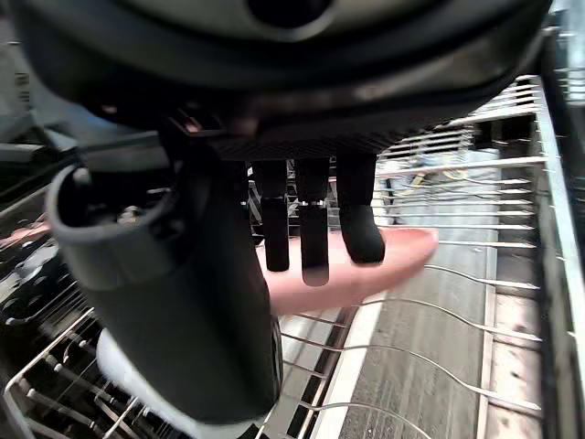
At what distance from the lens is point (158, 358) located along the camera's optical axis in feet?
0.21

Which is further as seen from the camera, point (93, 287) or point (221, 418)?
point (221, 418)

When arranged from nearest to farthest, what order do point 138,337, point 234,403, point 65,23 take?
1. point 65,23
2. point 138,337
3. point 234,403

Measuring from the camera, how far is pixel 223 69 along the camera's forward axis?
0.141ft

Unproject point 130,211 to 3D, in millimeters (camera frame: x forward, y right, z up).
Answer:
(51, -31, 2)

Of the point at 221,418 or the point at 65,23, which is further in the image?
the point at 221,418

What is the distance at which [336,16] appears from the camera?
0.128ft

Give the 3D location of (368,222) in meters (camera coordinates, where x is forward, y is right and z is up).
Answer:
(0.125, 0.033, 0.001)

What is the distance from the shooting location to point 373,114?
5.3 cm

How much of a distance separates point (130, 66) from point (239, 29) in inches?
0.68

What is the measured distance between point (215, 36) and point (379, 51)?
25 mm

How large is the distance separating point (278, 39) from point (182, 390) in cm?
8.3

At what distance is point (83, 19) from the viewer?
0.120 ft

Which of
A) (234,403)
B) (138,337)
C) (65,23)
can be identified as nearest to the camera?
(65,23)

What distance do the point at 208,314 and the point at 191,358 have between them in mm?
15

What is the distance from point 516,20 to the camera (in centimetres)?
4.1

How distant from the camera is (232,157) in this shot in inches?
2.68

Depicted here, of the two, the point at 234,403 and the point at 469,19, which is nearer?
the point at 469,19

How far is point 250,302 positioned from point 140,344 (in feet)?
0.08

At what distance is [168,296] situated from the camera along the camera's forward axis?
0.05 m

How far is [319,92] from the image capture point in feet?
0.16

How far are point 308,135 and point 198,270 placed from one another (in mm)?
37

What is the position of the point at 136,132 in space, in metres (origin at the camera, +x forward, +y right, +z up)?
(0.049, -0.028, 0.016)
